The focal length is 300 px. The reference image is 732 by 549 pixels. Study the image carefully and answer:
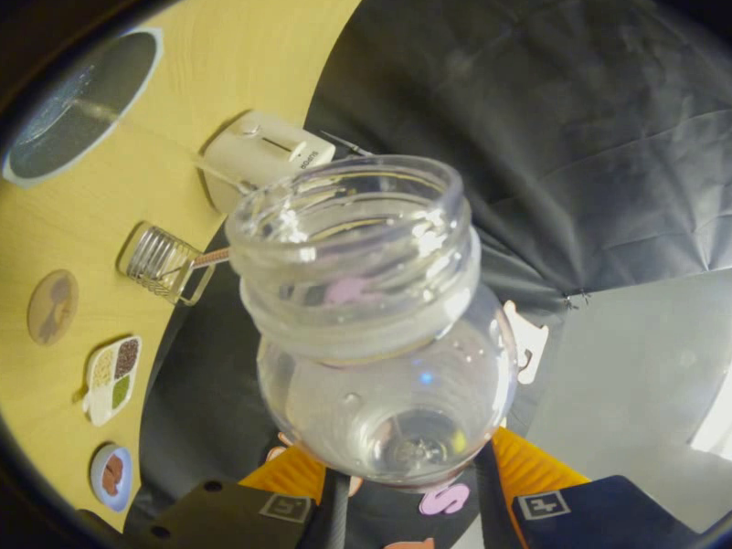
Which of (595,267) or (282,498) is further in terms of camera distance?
(595,267)

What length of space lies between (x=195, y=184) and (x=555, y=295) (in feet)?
5.38

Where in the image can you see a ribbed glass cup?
(163,264)

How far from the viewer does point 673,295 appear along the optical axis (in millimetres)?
909

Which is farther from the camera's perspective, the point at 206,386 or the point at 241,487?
the point at 206,386

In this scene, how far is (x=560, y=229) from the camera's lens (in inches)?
38.49

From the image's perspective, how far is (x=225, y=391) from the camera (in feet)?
2.19

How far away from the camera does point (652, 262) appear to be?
0.83 metres

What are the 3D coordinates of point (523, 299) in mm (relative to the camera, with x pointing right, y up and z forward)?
(717, -119, 1240)

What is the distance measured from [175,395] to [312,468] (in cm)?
75.9

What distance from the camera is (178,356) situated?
64.6 cm

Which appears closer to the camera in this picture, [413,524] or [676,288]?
[413,524]

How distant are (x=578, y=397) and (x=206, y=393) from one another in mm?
1575

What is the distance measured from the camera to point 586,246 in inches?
38.77

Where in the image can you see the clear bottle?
(375, 330)

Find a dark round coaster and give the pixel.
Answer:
[78,106]

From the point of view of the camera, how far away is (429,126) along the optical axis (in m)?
0.80

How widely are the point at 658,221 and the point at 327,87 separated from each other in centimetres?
121.3

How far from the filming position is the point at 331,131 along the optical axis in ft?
3.12

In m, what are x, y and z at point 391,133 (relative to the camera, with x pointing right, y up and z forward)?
(0.062, 0.531, 0.883)
